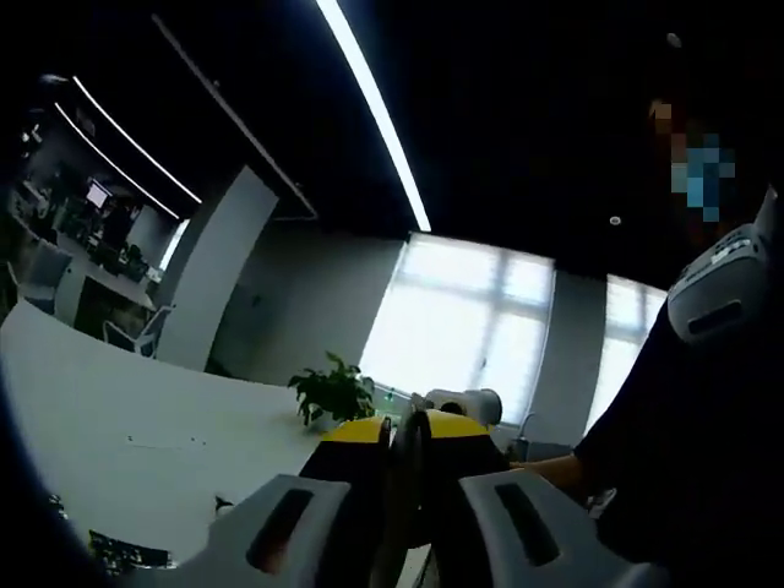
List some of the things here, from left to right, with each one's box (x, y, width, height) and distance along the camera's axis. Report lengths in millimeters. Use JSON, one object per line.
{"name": "green potted plant", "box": [288, 352, 87, 78], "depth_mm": 1000}
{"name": "window blind", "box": [360, 234, 192, 190], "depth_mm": 2649}

